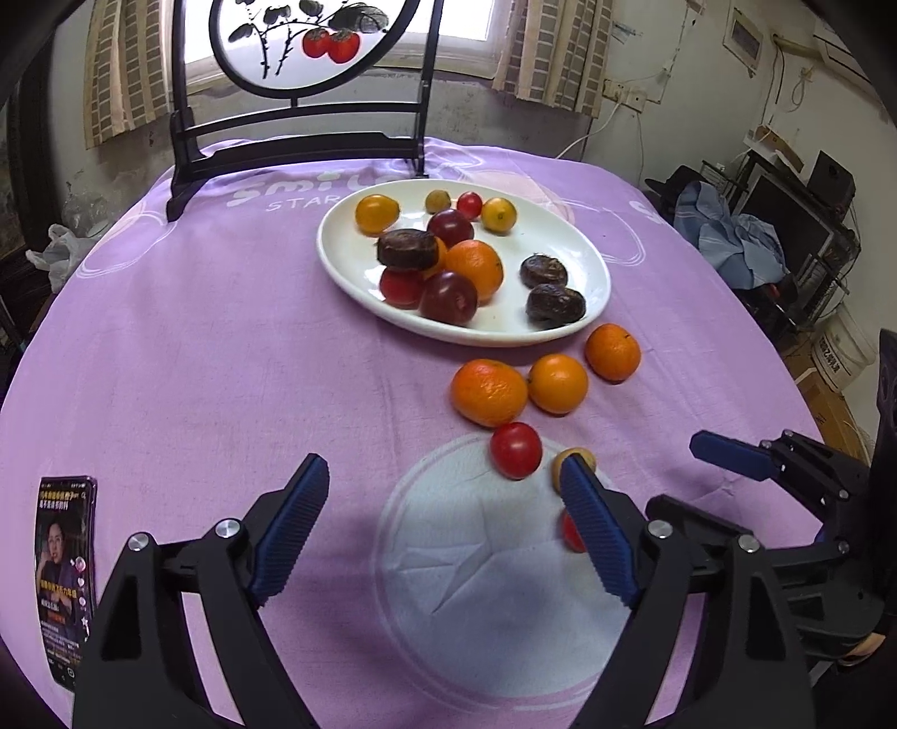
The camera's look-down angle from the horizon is 51°.
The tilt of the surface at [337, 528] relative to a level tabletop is 0°.
